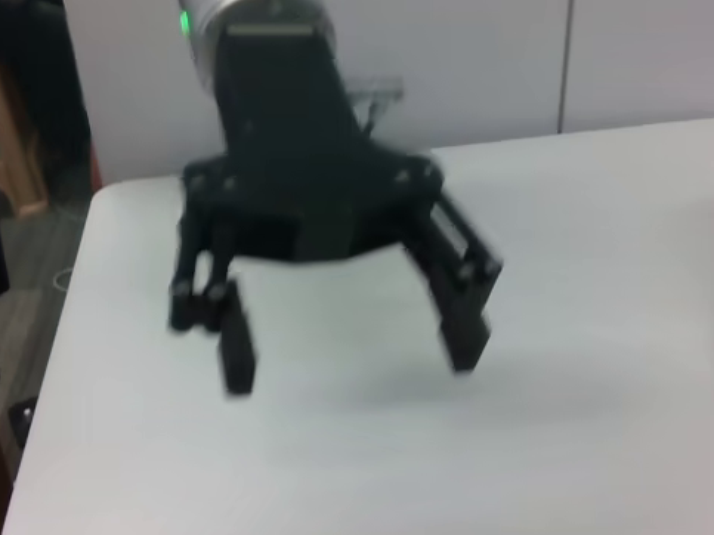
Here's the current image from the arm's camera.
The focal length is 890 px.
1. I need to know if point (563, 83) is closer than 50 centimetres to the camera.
no
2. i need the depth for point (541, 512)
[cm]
39.4
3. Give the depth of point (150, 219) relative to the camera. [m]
0.651
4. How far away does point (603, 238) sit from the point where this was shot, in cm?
59.5
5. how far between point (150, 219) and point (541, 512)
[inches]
14.7
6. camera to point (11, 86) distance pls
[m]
2.180
